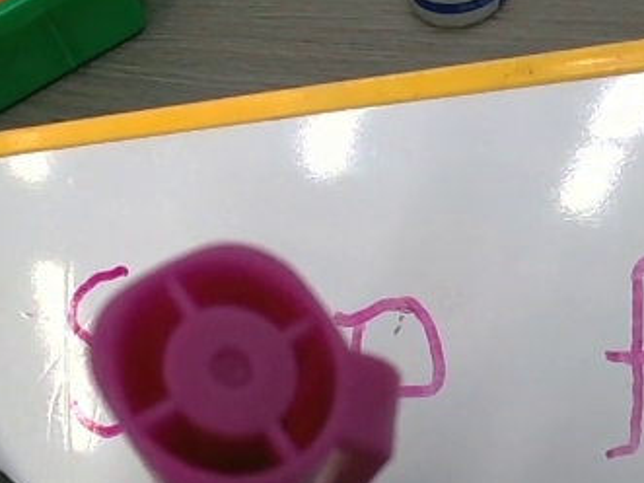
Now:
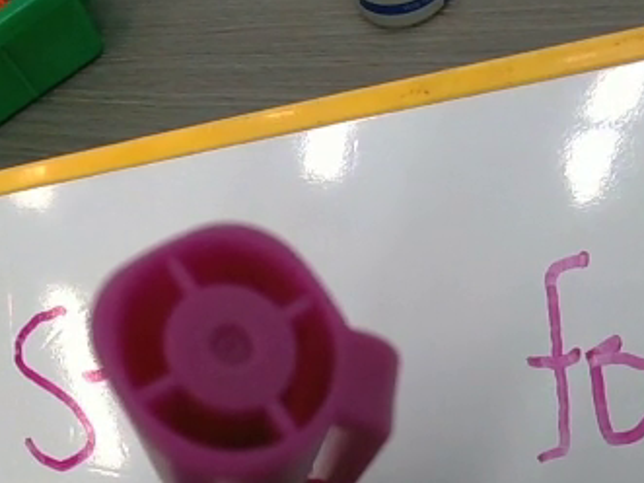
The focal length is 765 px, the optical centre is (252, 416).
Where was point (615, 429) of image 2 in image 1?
out of view
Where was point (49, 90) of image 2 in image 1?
[87, 62]
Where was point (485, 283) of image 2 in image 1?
[567, 272]
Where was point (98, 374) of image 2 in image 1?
hidden
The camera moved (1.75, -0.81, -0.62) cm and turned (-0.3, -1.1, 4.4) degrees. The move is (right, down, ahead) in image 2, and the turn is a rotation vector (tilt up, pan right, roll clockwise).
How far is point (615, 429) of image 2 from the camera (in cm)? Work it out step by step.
Match in image 1: out of view, so can't triangulate
Depth ~ 17.3 cm
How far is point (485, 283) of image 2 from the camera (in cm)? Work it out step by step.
Match in image 1: (567, 272)
Lens distortion: small
Corrected for the turn = (567, 272) rotated by (0.3, 1.1, -4.4) degrees = (572, 242)
Disparity in x = 572 - 485 = 87 px
Pixels from centre = 572 - 252 = 320 px
Depth = (focal length * move right - pixels from centre * move ahead) / disparity = (765 * 1.75 - 320 * (-0.62)) / 87 = (1338.75 - (-198.4)) / 87 = 1537.15 / 87 = 17.7 cm
